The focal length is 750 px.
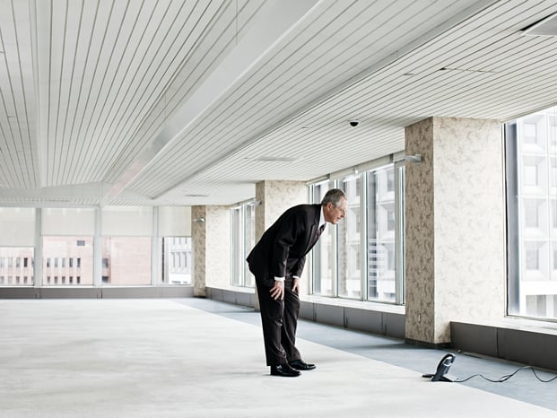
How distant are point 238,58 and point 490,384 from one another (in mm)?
3114

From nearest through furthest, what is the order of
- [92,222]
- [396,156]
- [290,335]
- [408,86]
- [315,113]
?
[290,335] < [408,86] < [315,113] < [396,156] < [92,222]

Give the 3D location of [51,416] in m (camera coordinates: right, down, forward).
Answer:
(-1.33, 1.22, 4.38)

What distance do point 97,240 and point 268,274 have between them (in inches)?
675

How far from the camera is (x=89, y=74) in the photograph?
7330 mm

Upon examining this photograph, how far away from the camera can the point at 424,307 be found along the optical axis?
8.73 m

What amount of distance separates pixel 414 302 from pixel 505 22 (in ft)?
14.7

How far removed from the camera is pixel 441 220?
8588mm

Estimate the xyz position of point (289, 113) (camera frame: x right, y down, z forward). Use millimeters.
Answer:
(123, -1095, 8587)

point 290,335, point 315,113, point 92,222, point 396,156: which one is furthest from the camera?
point 92,222

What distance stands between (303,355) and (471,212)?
9.20ft

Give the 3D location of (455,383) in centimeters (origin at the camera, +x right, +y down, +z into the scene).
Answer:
(134, 132, 567)

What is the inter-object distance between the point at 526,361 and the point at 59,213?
17.0 metres

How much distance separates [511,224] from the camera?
29.3 feet

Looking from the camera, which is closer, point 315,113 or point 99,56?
point 99,56

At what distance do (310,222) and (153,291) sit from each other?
1650 centimetres

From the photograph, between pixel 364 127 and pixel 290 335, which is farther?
pixel 364 127

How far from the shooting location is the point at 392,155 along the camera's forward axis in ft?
38.7

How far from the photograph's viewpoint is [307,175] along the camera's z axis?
1429cm

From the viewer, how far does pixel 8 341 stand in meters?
8.90

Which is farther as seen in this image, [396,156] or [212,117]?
[396,156]

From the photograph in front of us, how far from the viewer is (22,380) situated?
5.77 meters

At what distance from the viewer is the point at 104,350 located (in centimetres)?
788
